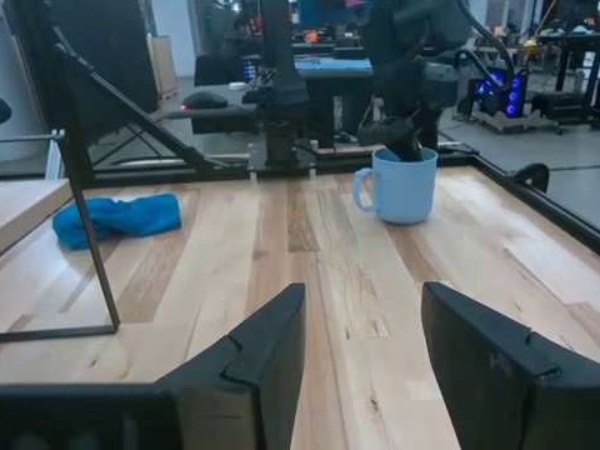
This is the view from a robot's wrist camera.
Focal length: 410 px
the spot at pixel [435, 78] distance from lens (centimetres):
46.7
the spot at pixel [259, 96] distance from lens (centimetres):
70.9
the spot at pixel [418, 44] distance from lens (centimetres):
46.0
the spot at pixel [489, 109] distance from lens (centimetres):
481.3
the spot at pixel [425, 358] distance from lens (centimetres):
32.7
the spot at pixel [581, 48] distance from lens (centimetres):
418.1
